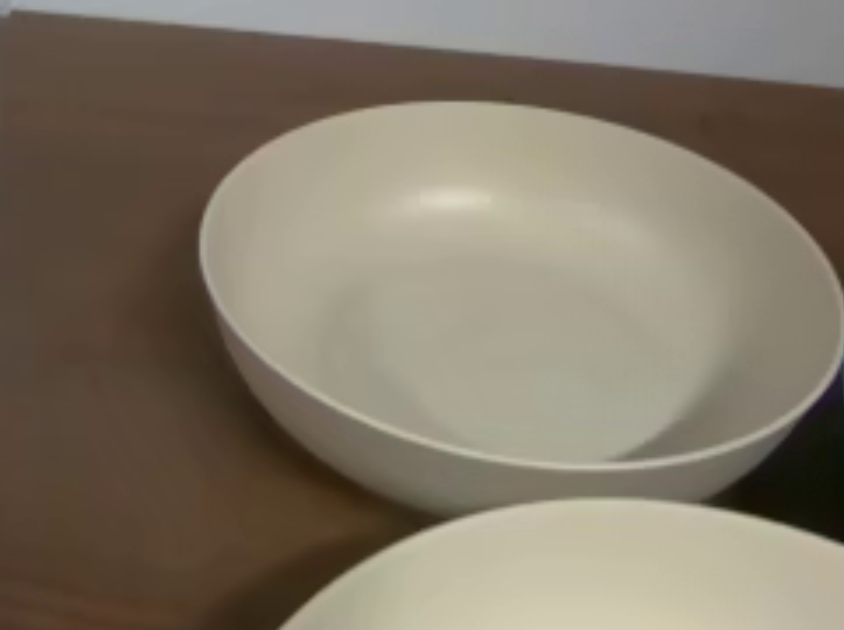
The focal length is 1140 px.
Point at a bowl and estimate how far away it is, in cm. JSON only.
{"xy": [530, 309], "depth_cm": 41.2}
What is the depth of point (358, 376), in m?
0.377
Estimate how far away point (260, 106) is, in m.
0.551
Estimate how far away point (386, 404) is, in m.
0.365
